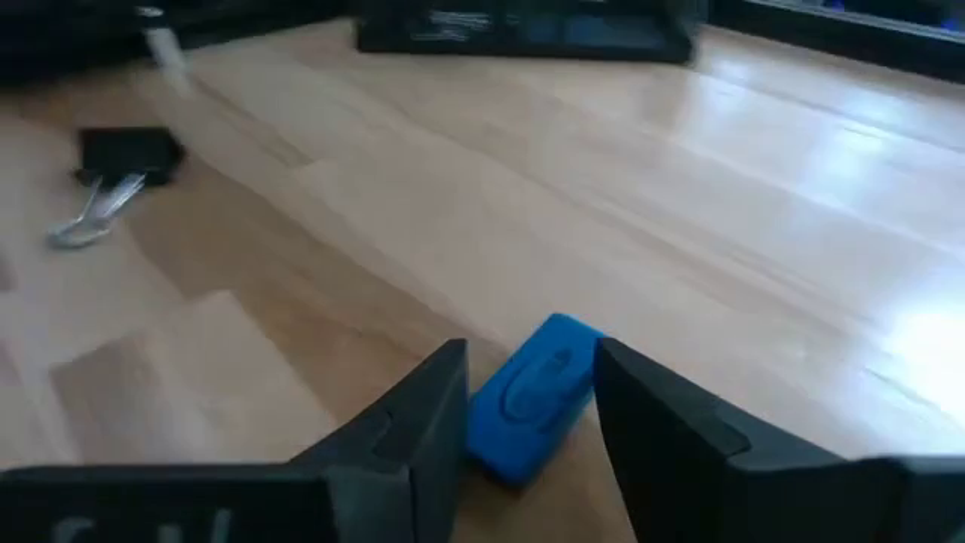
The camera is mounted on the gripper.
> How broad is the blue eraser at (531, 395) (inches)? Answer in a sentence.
The real-world width of the blue eraser at (531, 395) is close to 0.8 in.
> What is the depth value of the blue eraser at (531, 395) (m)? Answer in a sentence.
Measured from the camera, the blue eraser at (531, 395) is 0.104 m away.
